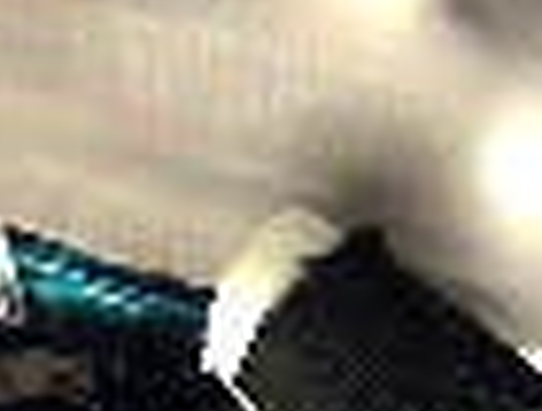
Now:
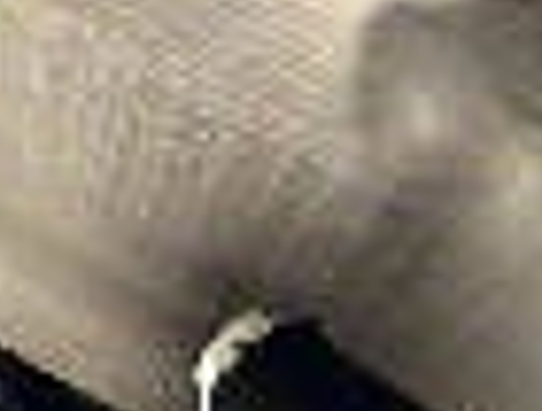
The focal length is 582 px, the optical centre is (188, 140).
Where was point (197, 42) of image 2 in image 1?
[207, 7]
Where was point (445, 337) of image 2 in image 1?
[366, 130]
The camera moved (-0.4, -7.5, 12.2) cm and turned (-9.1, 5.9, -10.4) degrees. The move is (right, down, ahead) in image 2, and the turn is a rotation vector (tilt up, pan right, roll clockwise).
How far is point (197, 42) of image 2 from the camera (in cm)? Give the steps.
In image 1: (207, 7)
Lens distortion: small
With the camera's turn undone = (207, 7) rotated by (9.1, -5.9, 10.4) degrees = (180, -94)
Disparity in y = -94 - 42 = -136 px
Pixels from centre = -94 - 140 = -234 px
Depth = (focal length * move down - pixels from centre * move ahead) / disparity = (582 * (-7.5) - (-234) * 12.2) / (-136) = (-4365 - (-2854.8)) / (-136) = -1510.2 / (-136) = 11.1 cm
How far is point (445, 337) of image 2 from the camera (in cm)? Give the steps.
In image 1: (366, 130)
Lens distortion: too large to triangulate
Depth ~ 12.0 cm
